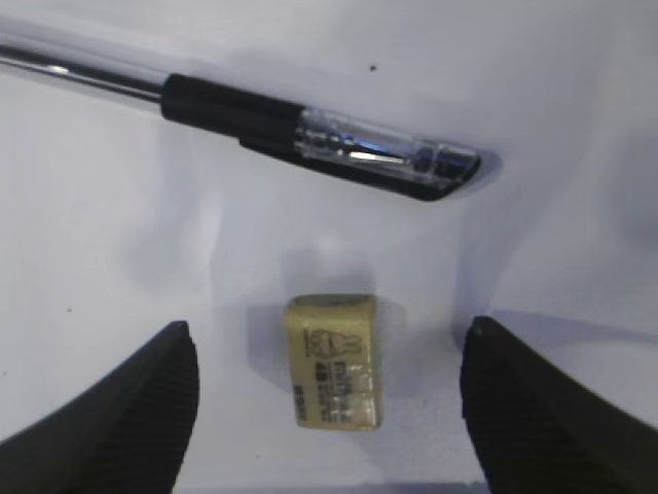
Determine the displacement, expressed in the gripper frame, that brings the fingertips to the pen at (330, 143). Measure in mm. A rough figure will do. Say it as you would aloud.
Right: one millimetre, then up: forty-five millimetres, then forward: five millimetres

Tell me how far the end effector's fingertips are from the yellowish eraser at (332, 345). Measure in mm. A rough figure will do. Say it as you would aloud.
Four millimetres

